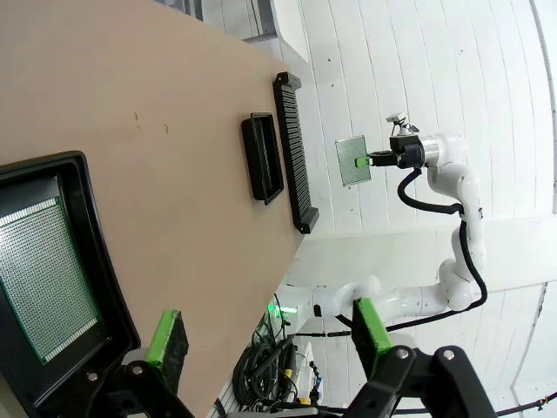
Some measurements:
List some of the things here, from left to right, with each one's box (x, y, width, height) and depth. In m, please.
1. large black plastic tray: [0, 152, 140, 265]; 0.171 m
2. small black plastic tray: [241, 113, 43, 92]; 0.690 m
3. black slotted rack: [273, 72, 46, 162]; 0.976 m

